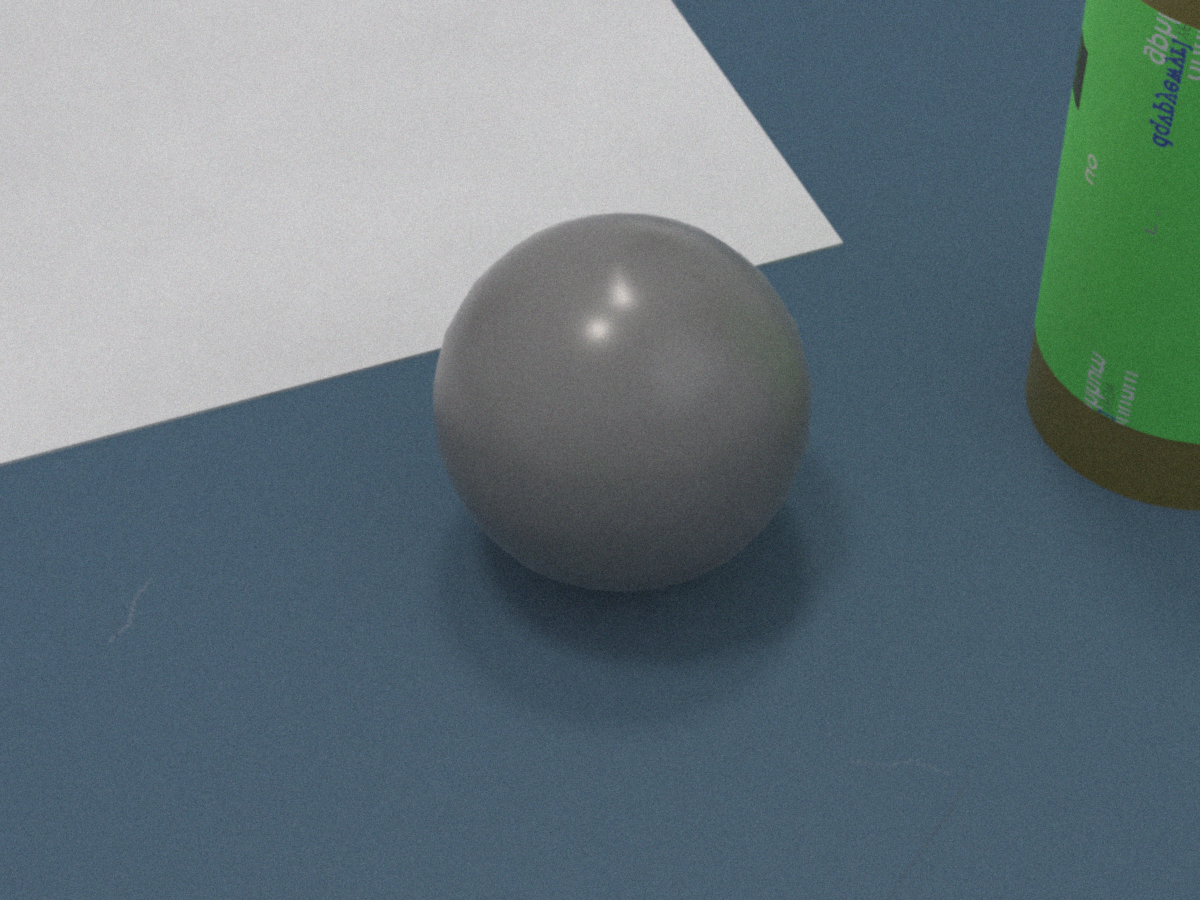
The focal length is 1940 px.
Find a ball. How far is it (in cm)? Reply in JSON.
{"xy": [622, 402], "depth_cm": 26.3}
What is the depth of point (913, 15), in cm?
41.2
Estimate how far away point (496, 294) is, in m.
0.275
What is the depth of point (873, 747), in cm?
28.0
